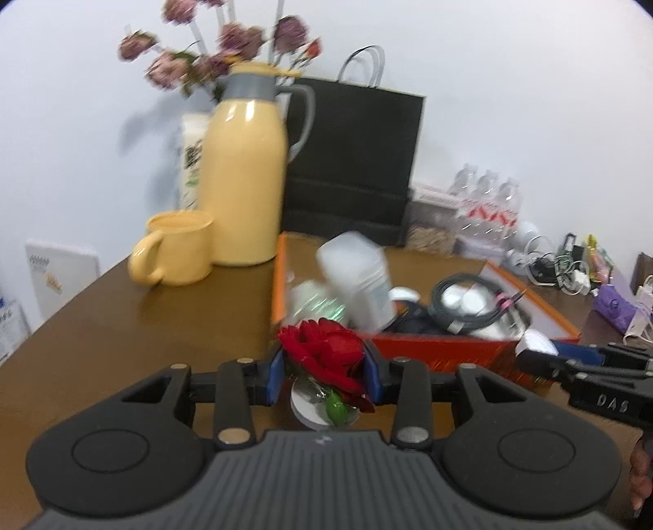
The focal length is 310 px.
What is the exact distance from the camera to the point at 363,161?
1.782 feet

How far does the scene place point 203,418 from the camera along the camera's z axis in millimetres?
199

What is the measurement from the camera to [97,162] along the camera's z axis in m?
0.632

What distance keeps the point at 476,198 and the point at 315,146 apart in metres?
0.389

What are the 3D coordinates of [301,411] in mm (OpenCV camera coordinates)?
(-11, 63, 128)

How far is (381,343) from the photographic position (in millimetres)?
202

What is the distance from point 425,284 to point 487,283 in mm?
132

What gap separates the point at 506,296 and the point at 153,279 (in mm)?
424

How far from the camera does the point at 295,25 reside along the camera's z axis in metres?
0.379

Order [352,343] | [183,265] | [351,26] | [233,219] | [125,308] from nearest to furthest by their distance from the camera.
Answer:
[352,343] < [125,308] < [183,265] < [233,219] < [351,26]

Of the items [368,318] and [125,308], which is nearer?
[368,318]

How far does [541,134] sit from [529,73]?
17.1 cm

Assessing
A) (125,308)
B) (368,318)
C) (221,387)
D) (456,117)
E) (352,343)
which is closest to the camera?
(221,387)

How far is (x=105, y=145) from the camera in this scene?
2.022ft

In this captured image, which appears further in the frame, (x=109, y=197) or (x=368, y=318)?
(x=109, y=197)

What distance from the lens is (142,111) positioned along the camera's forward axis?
1.931ft

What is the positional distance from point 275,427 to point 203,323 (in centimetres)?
15.7

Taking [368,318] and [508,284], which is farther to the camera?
[508,284]

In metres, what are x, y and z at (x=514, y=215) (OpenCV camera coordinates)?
(0.464, -0.138, 0.632)

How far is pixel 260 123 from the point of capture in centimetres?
39.7

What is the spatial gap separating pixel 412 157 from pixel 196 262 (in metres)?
0.417

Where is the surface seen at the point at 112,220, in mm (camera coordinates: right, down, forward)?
(-600, -146, 701)

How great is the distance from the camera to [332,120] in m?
0.521
